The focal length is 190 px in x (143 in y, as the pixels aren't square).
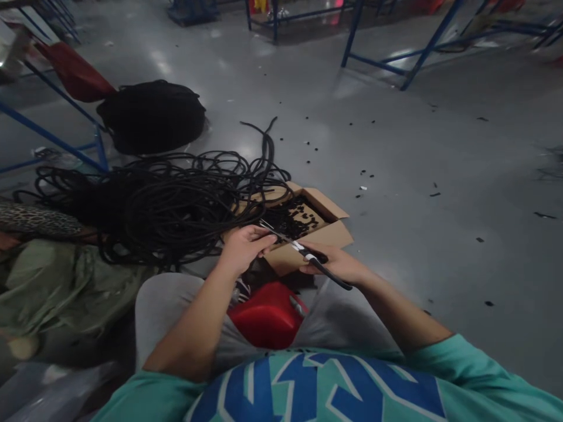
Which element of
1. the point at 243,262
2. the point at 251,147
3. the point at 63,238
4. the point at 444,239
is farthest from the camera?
the point at 251,147

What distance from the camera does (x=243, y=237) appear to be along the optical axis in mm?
287

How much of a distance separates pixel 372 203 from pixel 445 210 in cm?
42.3

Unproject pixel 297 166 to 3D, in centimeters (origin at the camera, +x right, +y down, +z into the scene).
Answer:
(10.2, -40.4, 128.7)

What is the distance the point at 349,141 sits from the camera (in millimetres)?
1432

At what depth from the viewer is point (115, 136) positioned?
1384mm

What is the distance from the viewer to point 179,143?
56.96 inches

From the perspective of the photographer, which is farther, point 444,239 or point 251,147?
point 251,147

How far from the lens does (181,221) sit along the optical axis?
79.6 centimetres

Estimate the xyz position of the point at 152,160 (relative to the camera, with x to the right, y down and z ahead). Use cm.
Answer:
(-101.1, -52.0, 139.6)

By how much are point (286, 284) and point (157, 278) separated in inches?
23.62

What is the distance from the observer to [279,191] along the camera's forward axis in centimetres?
104.9

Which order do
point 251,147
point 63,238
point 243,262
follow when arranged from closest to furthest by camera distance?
1. point 243,262
2. point 63,238
3. point 251,147

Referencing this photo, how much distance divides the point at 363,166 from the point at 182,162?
130.6 cm

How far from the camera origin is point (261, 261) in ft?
3.196

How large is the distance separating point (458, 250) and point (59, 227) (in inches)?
75.61

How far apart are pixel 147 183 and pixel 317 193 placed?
3.389ft

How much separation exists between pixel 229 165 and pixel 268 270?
0.942 metres

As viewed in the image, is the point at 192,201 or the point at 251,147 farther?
the point at 251,147

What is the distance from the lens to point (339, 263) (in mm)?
289

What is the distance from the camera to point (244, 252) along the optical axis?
278mm

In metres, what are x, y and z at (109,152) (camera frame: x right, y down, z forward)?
(-1.383, -0.624, 1.409)
